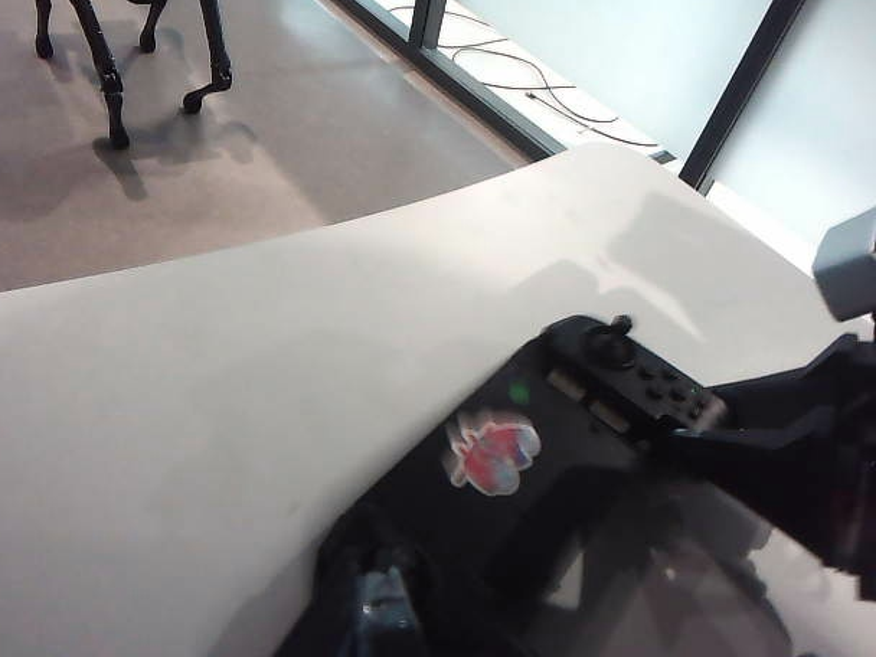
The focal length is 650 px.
- end effector tip to the red-and-white sticker @ (490,450) distance: 22 cm
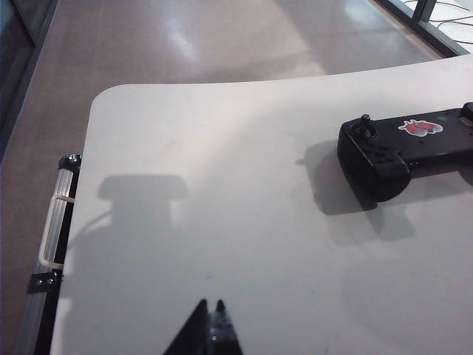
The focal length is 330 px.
- end effector tip to the remote control @ (403,151) distance: 34 cm
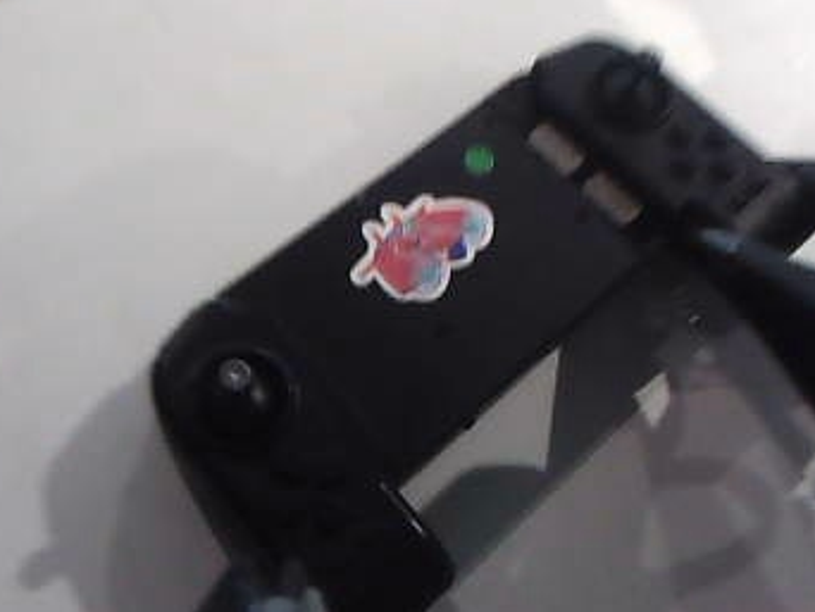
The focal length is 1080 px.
- end effector tip to the remote control @ (418,313) distance: 24 cm
